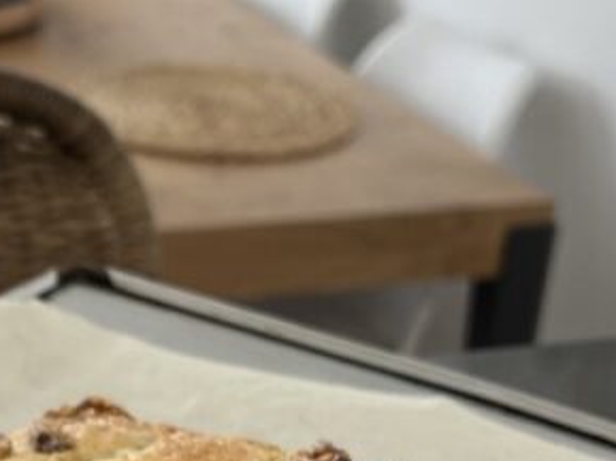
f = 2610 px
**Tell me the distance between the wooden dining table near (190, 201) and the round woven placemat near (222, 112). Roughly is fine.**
Somewhere around 1 foot.

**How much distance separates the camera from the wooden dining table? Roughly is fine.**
Its depth is about 10 feet.

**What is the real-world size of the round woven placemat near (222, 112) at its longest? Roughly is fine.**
Estimated 1 foot.

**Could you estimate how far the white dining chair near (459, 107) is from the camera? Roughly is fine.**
Roughly 12 feet from the viewpoint.

